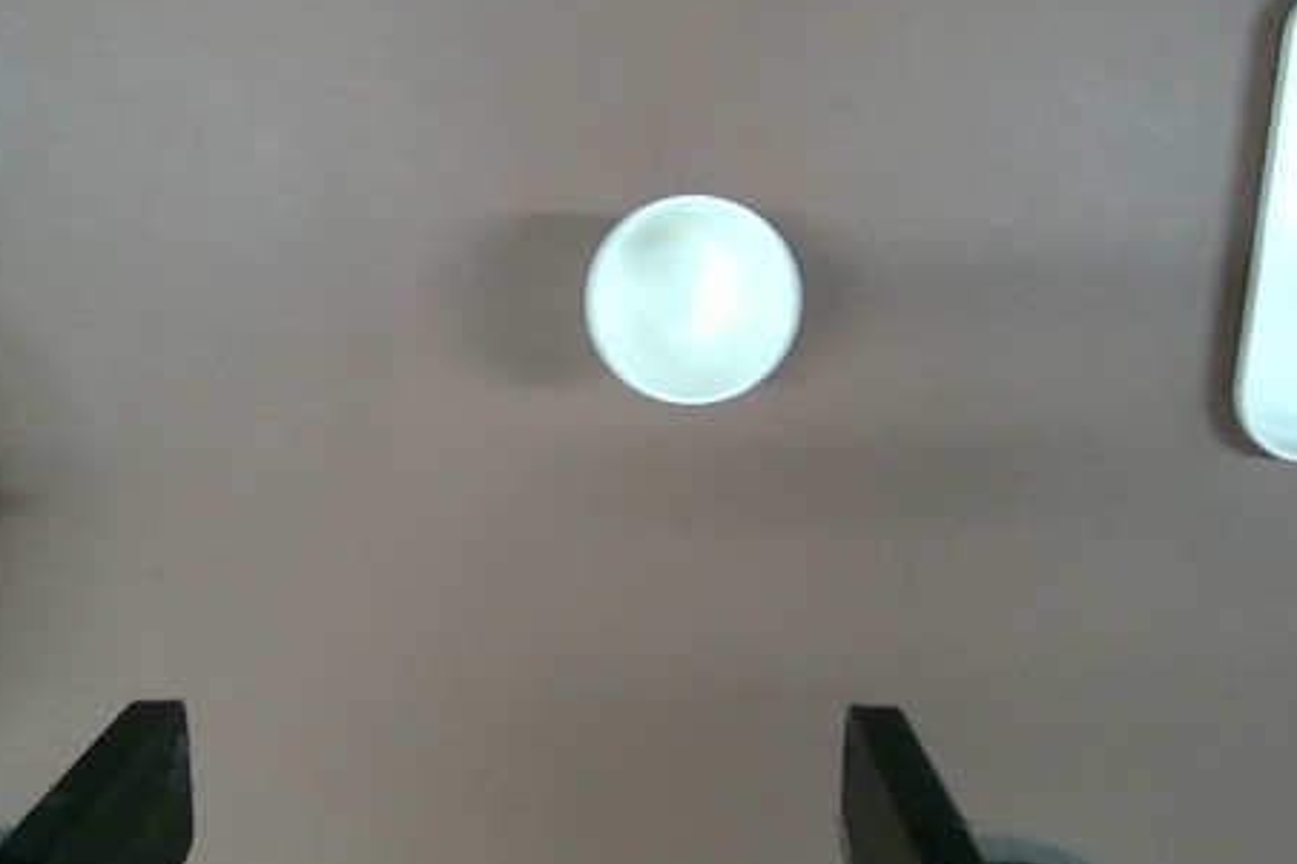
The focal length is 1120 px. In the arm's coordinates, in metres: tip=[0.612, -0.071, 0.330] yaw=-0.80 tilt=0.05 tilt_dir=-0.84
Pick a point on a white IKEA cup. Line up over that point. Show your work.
White IKEA cup: at (695, 276)
Going straight down, the gripper lands at: (525, 418)
Gap right in the picture ≈ 0.066 m
Gap up in the picture ≈ 0.064 m
Picture right, in the arm's axes = (cos(yaw), sin(yaw)) = (cos(-0.80), sin(-0.80)) = (0.697, -0.717)
Picture up, in the arm's axes = (-sin(yaw), cos(yaw)) = (0.717, 0.697)
Move = gap right × picture right + gap up × picture up = 0.066 × (0.697, -0.717) + 0.064 × (0.717, 0.697) = (0.092, -0.003) m
Goal = tip + move = (0.612, -0.071) + (0.092, -0.003) = (0.704, -0.074) m
Length of the move = √(0.092² + (-0.003)²) = 0.092 m
Lined up before moving (within 0.02 m)? 0.092 ≥ 0.02, so no
